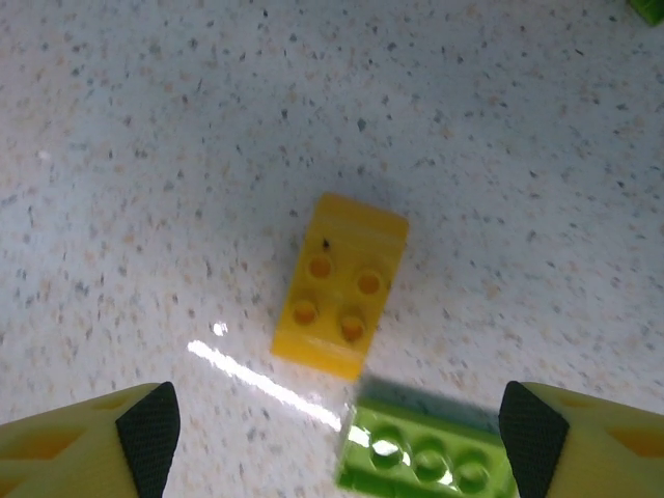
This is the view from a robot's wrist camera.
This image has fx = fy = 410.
**Camera view: the long green lego at pixel column 431, row 457 left or right of the gripper?**
Right

**Along the approach vector, what's the offset from the TCP to the long green lego at pixel column 431, row 457? I need it in mm.**
30 mm

**How far is the yellow lego at pixel column 341, row 283 from the end of the gripper fingers? I need it in mm.**
44 mm

